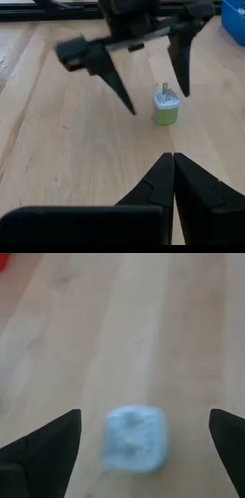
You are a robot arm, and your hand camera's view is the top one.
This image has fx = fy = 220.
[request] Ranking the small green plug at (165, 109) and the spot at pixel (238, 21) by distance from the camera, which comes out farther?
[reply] The spot at pixel (238, 21).
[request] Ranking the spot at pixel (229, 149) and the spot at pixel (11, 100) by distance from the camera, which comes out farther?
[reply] The spot at pixel (11, 100).
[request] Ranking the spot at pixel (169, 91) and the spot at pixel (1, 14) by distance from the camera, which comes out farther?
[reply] The spot at pixel (1, 14).
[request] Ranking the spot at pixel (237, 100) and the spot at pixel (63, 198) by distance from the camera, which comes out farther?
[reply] The spot at pixel (237, 100).
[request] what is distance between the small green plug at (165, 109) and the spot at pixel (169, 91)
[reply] 2.5 centimeters.
